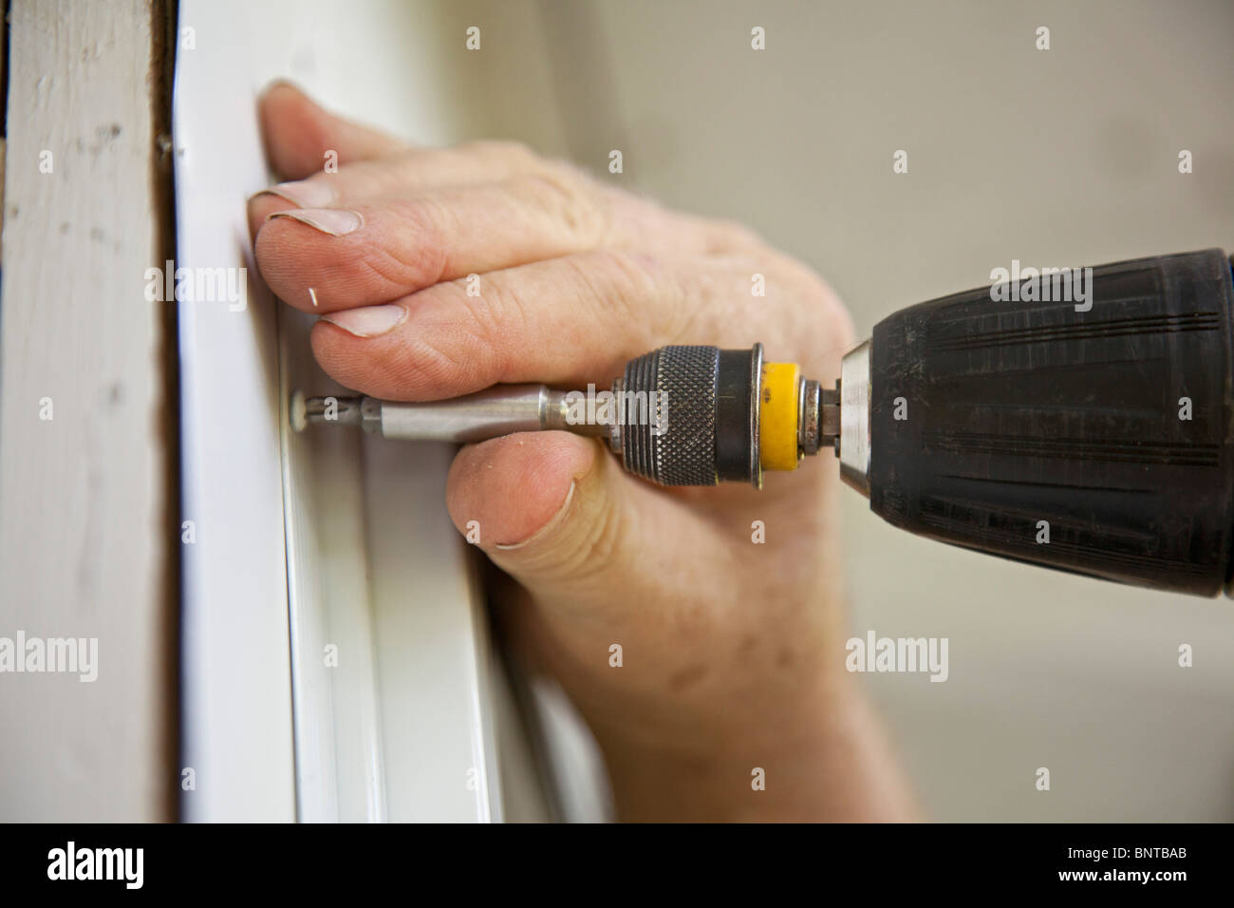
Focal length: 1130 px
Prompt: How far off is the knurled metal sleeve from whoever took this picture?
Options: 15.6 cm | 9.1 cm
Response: 15.6 cm

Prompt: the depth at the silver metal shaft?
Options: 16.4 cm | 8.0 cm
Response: 16.4 cm

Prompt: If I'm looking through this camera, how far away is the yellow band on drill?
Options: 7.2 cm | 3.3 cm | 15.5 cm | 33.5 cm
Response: 15.5 cm

